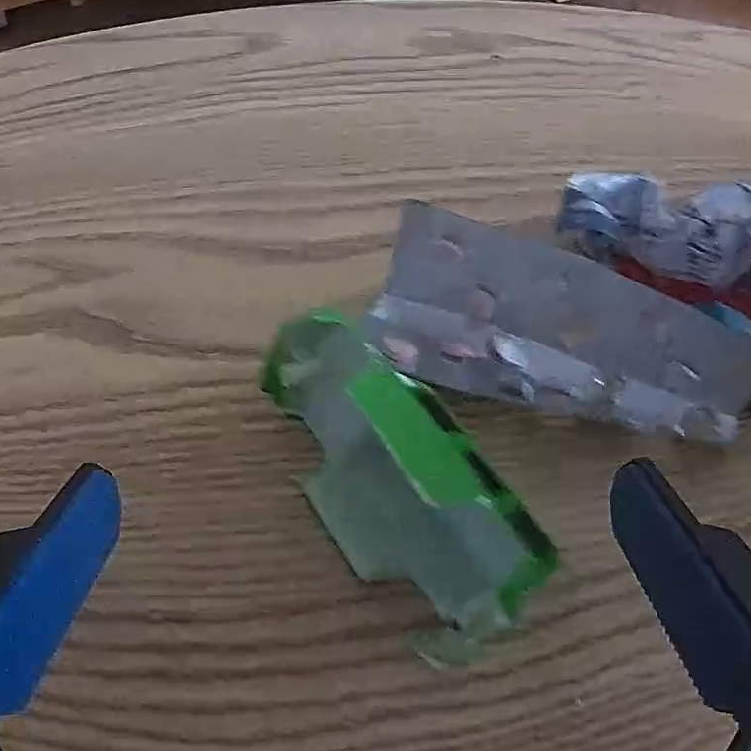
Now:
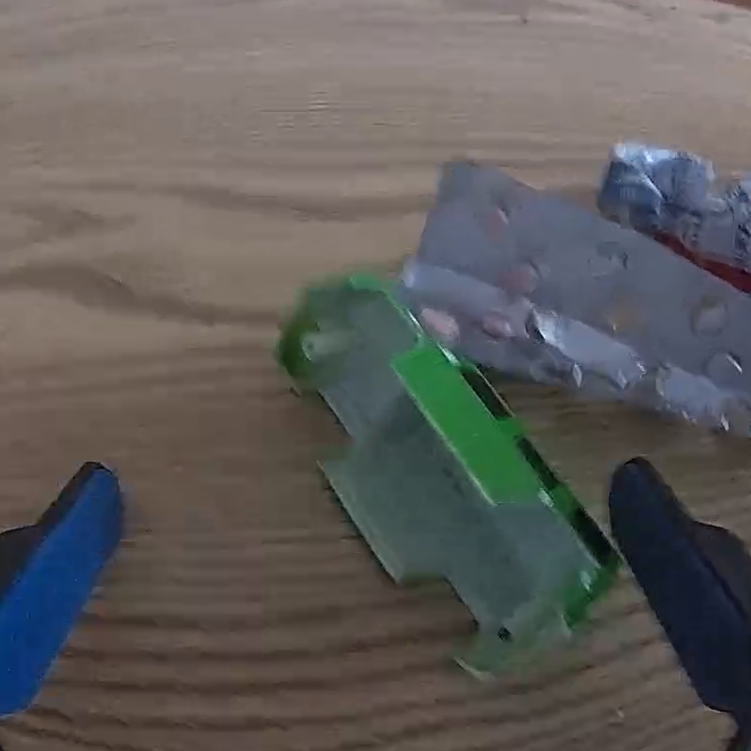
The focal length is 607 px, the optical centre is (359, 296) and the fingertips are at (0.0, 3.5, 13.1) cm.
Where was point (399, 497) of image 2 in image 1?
[367, 505]
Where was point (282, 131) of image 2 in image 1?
[272, 179]
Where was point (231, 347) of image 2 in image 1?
[222, 379]
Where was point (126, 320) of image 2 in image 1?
[127, 357]
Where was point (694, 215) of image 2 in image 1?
[647, 233]
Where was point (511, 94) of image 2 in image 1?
[483, 133]
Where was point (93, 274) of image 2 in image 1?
[97, 317]
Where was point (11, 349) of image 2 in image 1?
[24, 386]
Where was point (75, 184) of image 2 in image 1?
[79, 236]
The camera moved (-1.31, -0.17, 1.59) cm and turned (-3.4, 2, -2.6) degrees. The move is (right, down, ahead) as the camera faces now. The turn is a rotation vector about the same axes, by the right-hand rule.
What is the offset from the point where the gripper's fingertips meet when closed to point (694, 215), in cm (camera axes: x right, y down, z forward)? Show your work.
Same point in image 1: (647, 233)
Lens distortion: too large to triangulate
Depth by eye ≈ 15.0 cm
Right of the camera ≈ 9.4 cm
Down from the camera ≈ -2.3 cm
Offset = (right, down, depth) - fingertips = (9.4, -2.3, 15.0) - (0.0, 3.5, 13.1) = (9.4, -5.8, 1.9) cm
Between the fingers? no
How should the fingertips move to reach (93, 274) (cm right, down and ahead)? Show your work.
Same point in image 1: (97, 317)
Lens distortion: noticeable, but triangulation still works here
With the camera's turn undone = (97, 317) rotated by (3.4, -2, 2.6) degrees = (72, 268)
Parallax in x = 72 - 93 = -21 px
Pixels from centre = 72 - 359 = -287 px
Depth = (focal length × move right - pixels from centre × move ahead) / parallax = (607 × (-1.31) - (-287) × 1.59) / (-21) = (-795.17 - (-456.33)) / (-21) = -338.84 / (-21) = 16.1 cm
Right of the camera ≈ -7.6 cm
Down from the camera ≈ -0.6 cm
Offset = (right, down, depth) - fingertips = (-7.6, -0.6, 16.1) - (0.0, 3.5, 13.1) = (-7.6, -4.1, 3.0) cm
Between the fingers? no
